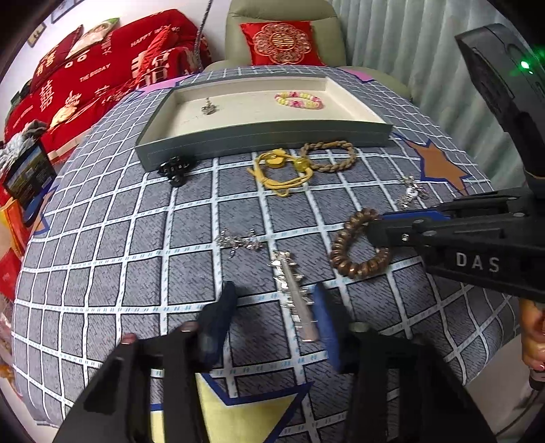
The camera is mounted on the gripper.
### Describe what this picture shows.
A black gripper reaches over a table with a grey tile-patterned top, where bracelets, hair accessories and a tray are laid out, with red fabrics and a green chair behind.

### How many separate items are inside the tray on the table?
Two

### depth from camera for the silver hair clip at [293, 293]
12.5 centimetres, roughly.

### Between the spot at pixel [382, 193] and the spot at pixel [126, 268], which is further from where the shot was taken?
The spot at pixel [382, 193] is more distant.

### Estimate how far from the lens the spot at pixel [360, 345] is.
Its depth is about 6.7 centimetres.

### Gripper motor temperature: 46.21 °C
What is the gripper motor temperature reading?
46.21 °C

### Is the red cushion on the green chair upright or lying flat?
Upright, against the chair back

